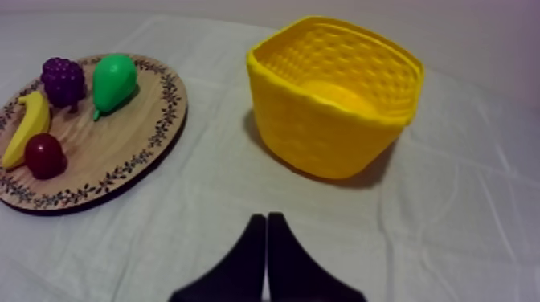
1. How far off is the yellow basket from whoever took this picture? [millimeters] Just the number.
461
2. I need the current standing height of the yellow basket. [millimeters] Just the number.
108
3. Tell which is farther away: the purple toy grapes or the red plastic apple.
purple toy grapes
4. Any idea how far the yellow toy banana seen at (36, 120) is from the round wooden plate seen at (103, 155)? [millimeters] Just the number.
110
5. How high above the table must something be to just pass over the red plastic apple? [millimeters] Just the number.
43
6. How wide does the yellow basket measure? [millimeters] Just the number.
165
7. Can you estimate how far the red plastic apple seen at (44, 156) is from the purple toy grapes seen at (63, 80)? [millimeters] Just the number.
133
